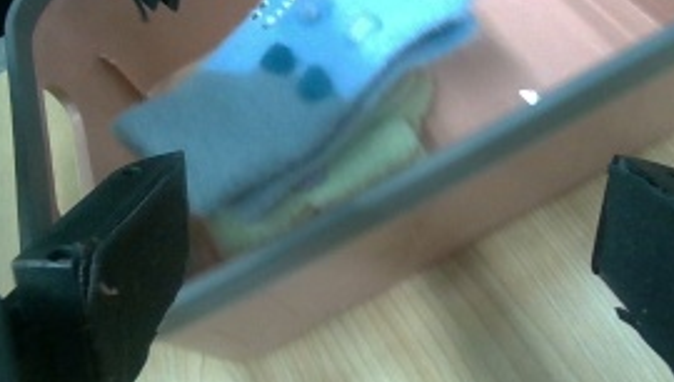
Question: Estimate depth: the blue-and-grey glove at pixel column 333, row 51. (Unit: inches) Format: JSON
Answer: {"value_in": 8.1}

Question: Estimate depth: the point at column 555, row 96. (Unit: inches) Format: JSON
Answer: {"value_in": 5.7}

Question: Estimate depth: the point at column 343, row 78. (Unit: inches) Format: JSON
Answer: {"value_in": 7.9}

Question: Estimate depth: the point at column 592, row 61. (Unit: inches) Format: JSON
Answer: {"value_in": 9.6}

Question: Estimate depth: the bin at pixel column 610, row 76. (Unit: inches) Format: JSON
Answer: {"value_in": 5.6}

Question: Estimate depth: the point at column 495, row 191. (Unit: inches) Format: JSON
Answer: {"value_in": 7.2}

